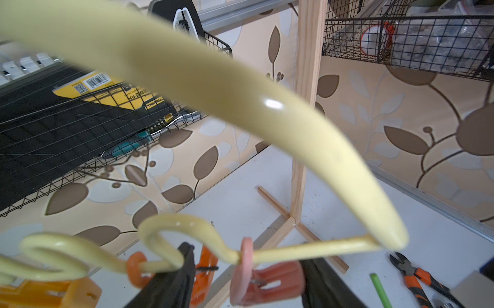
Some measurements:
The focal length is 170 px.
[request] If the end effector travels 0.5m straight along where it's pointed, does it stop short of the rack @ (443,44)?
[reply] no
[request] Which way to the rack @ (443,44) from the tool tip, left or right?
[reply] right
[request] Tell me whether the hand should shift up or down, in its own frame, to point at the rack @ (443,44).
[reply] up
